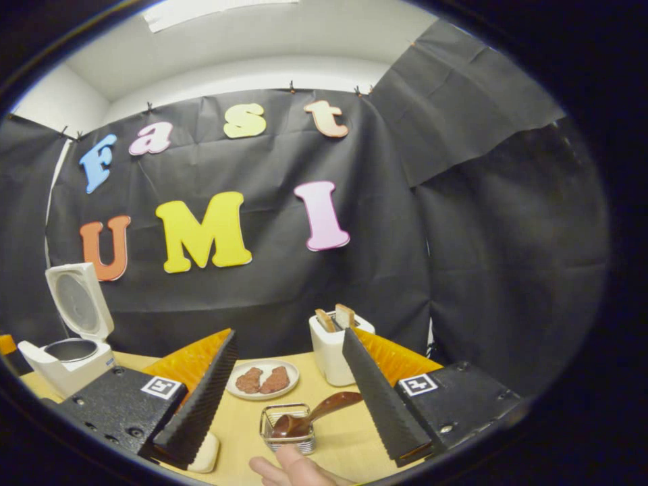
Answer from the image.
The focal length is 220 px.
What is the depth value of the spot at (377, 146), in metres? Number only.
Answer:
0.972
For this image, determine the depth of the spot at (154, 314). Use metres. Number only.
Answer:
0.628
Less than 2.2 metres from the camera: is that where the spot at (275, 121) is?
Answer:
yes
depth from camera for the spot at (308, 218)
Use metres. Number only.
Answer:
0.841
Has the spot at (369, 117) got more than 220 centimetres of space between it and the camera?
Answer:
no
